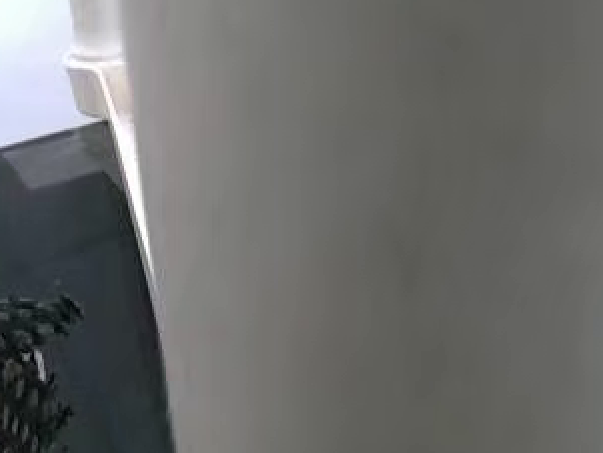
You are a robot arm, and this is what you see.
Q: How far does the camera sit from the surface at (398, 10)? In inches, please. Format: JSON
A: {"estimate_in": 2.0}
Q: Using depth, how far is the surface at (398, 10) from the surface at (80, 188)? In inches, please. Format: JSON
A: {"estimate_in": 18.2}
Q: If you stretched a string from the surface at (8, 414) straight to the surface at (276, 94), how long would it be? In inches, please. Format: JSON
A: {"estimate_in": 1.9}
